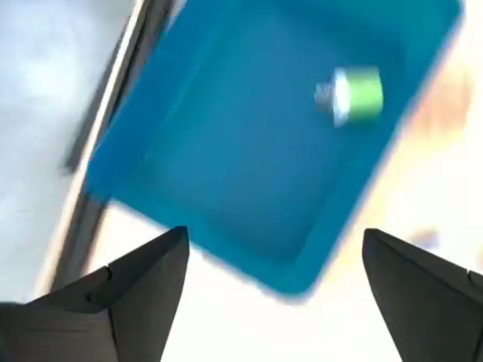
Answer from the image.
narrower than 0.1 meters, the small green charger block at pixel [349, 96]? Return a boolean. true
Guess how far the small green charger block at pixel [349, 96] is from the lens. Answer in m. approximately 0.28 meters
